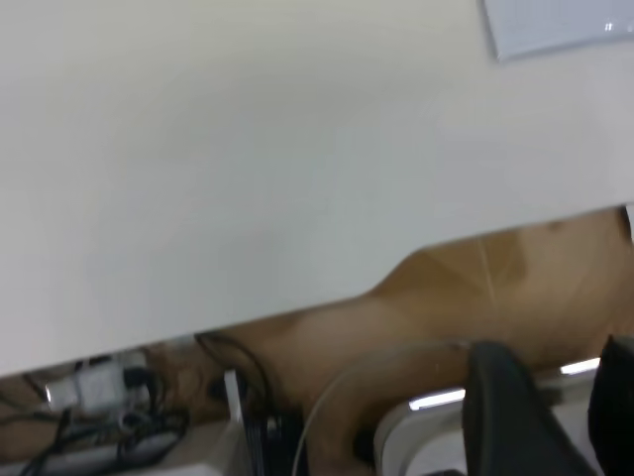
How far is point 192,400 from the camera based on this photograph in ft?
3.846

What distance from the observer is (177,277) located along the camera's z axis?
1.322ft

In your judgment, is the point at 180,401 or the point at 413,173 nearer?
the point at 413,173

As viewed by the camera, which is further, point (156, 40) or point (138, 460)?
point (138, 460)

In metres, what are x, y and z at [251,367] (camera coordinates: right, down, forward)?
(-0.142, 0.240, 1.190)

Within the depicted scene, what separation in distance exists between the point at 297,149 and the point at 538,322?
0.973 meters

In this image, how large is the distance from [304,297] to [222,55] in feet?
0.575

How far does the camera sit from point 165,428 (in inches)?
44.44

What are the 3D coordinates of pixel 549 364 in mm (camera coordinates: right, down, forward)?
(459, 243, 1246)

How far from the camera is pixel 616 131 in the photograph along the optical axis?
1.417 ft

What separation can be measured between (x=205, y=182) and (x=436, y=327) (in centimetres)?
89.6

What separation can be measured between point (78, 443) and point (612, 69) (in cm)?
106.2

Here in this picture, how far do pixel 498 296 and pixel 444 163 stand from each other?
34.54 inches

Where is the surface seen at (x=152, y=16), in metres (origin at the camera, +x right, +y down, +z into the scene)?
(-0.117, -0.156, 0.418)

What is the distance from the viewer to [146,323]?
1.309 feet

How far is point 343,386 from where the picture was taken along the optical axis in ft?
3.953

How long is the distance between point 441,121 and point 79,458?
3.230ft

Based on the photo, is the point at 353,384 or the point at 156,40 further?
the point at 353,384

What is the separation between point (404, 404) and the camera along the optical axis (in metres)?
1.204

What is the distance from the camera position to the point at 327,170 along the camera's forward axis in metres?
0.416

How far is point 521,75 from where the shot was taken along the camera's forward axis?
1.414 feet
